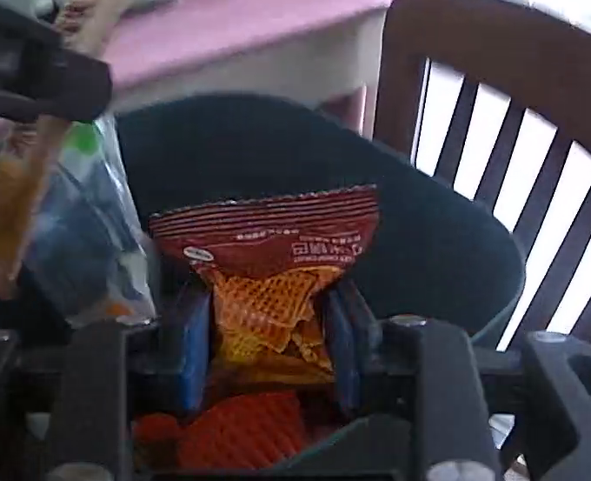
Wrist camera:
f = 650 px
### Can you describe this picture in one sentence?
A gripper's jaws are around a red and orange snack packet at a dark teal container, with a slatted wooden chair and a pink-topped surface behind it.

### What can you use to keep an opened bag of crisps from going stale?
A bag clip

### Which of the two, the small red crinkled snack packet at pixel (270,246) or point (586,275), is further from the camera?
point (586,275)

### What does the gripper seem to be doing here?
It seems to be picking up or putting down a snack packet at the container.

### What depth does the camera see the dark teal plastic trash bin at pixel (470,246) at?
30.4 cm

### Distance from camera to point (414,293): does it exceed 14 cm?
yes

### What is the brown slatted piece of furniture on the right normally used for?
Sitting on

